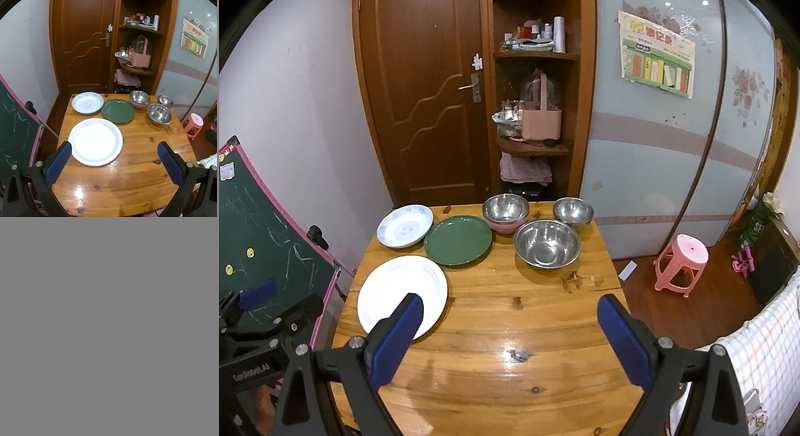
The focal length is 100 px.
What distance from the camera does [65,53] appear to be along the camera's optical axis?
1230 millimetres

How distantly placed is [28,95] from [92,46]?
3.274ft

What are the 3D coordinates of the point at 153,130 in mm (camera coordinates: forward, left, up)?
(476, -228, -108)

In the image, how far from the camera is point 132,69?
3.008 feet

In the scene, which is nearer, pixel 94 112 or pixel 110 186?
pixel 110 186

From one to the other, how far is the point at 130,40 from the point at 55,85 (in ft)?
4.261

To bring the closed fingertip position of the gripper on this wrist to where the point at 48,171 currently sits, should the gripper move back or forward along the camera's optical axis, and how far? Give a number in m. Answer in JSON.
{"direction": "back", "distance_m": 0.070}

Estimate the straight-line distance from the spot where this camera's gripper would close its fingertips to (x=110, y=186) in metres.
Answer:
0.285

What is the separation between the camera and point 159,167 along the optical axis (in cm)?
33.7

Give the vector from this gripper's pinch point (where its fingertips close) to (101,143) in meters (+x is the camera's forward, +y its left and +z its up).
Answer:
(0.287, 0.035, -0.108)

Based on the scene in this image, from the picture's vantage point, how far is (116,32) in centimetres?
105.7

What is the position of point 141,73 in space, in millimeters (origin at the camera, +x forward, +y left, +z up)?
(894, -307, 333)

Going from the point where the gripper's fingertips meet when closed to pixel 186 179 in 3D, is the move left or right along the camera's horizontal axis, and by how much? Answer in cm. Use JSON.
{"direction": "right", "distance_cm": 4.9}

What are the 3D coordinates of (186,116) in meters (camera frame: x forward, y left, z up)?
(1.231, -1.177, -0.113)

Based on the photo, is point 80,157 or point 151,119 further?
point 151,119

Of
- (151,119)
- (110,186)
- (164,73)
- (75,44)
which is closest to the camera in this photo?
(110,186)

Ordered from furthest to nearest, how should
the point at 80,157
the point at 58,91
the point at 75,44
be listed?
1. the point at 58,91
2. the point at 75,44
3. the point at 80,157

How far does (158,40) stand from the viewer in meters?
0.705

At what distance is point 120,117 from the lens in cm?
52.2

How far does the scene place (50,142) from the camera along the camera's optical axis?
1064 millimetres

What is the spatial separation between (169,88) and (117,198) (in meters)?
1.083

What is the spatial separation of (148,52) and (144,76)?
31.0cm

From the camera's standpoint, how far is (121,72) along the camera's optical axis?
1.313 m

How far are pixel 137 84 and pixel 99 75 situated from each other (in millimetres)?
623

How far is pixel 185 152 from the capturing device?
0.374 meters

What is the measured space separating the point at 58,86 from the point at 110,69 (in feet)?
2.965

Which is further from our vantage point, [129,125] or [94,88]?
[94,88]
